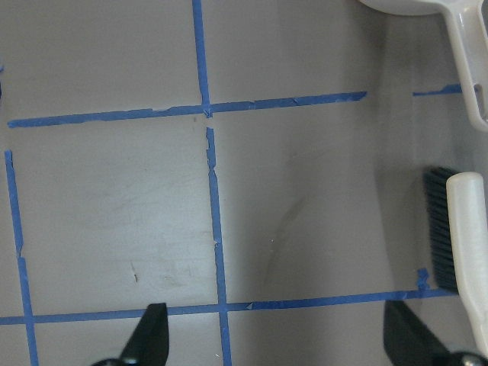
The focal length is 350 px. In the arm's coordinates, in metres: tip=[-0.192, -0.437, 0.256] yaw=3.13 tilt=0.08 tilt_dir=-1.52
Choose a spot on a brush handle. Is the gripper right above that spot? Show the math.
Brush handle: at (467, 209)
Spot straight below the gripper: (259, 226)
Error right in the picture ≈ 0.212 m
Error up in the picture ≈ 0.022 m
Picture right, in the arm's axes = (cos(yaw), sin(yaw)) = (cos(3.13), sin(3.13)) = (-1.000, 0.012)
Picture up, in the arm's axes = (-sin(yaw), cos(yaw)) = (-0.012, -1.000)
Move = error right * picture right + error up * picture up = 0.212 * (-1.000, 0.012) + 0.022 * (-0.012, -1.000) = (-0.212, -0.019) m
New position = tip + move = (-0.192, -0.437) + (-0.212, -0.019) = (-0.404, -0.456) m
Length of the move = sqrt((-0.212)^2 + (-0.019)^2) = 0.213 m
Lined up (within 0.02 m)? 0.213 >= 0.02, so no
